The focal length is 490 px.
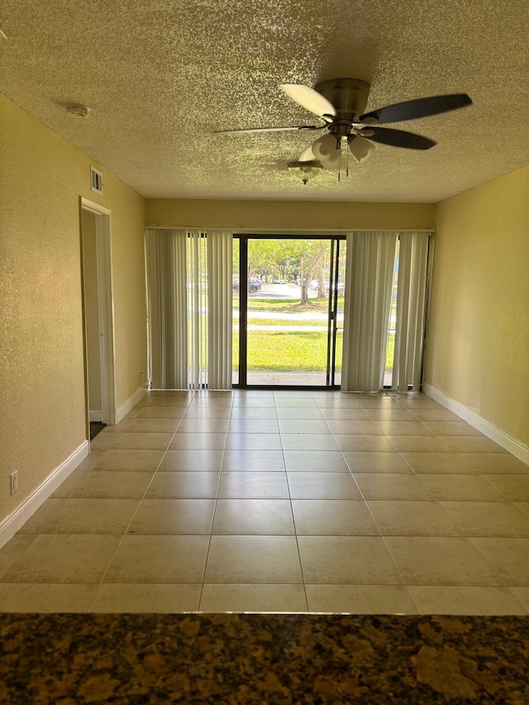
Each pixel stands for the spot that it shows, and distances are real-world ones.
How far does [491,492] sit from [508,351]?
146cm

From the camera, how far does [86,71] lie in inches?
95.6

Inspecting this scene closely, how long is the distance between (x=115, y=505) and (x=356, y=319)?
4.24m

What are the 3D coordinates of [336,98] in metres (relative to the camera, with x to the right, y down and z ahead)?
(0.37, -1.30, 2.52)

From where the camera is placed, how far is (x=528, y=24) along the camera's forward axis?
1.94 metres

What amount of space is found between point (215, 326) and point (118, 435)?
7.50 feet

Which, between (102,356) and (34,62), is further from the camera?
(102,356)

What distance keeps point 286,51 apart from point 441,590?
105 inches

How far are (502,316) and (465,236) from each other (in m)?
1.31

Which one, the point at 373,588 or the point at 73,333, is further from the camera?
the point at 73,333

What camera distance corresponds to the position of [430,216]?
648 cm

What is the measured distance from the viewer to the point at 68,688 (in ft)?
2.06

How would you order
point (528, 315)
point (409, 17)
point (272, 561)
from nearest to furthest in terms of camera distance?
point (409, 17) < point (272, 561) < point (528, 315)

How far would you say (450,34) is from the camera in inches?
80.2

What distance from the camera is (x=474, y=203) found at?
17.3 feet

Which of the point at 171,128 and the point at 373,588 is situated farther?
the point at 171,128

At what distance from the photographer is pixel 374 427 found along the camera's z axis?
5.14m

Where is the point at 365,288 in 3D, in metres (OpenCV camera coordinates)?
(1.34, -0.85, 6.53)

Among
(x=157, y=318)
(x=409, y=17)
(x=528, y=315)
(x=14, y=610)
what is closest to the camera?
(x=409, y=17)

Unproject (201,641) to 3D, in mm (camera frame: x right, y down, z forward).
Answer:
(-93, 426, 726)

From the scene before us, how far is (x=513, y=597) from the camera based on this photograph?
2.42 m

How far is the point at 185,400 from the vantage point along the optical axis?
6.19 m

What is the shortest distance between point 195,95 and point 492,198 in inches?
134
